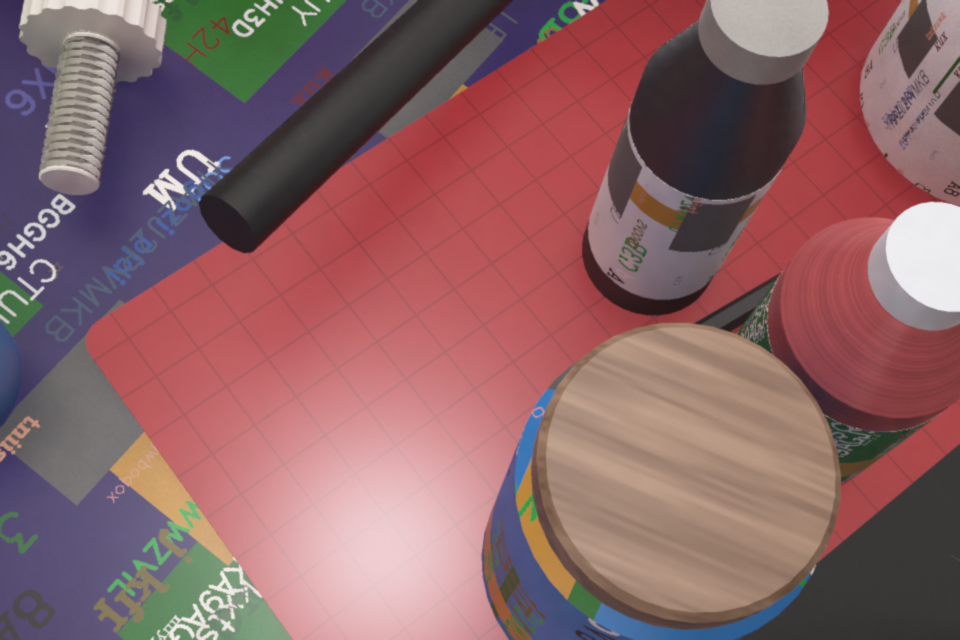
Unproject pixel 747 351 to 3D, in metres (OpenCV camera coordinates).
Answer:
(0.066, 0.008, 0.330)

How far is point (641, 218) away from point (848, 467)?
99 millimetres

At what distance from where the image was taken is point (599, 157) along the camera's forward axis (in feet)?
1.60

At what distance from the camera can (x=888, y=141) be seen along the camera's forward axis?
0.48 metres

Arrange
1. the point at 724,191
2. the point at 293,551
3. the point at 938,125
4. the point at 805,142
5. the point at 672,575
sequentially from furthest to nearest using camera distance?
the point at 805,142, the point at 938,125, the point at 293,551, the point at 724,191, the point at 672,575

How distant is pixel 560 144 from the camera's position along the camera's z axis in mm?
488

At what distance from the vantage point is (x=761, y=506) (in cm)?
31.6

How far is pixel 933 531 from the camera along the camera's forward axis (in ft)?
4.09

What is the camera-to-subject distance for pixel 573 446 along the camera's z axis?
1.040ft

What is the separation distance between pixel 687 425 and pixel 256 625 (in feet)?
0.56

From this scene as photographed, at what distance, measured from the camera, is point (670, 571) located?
30.8cm

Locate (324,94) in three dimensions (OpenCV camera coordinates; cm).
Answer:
(-4.8, -7.0, 41.4)

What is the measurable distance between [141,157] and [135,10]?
53mm

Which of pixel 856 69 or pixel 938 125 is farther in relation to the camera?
pixel 856 69

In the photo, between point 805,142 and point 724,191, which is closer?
point 724,191

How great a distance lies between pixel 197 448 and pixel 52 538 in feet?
0.17

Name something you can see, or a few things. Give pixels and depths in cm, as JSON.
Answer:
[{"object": "jar", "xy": [662, 494], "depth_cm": 31.5}, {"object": "bottle", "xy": [700, 150], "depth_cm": 36.4}]

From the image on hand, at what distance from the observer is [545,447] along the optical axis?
31.7cm
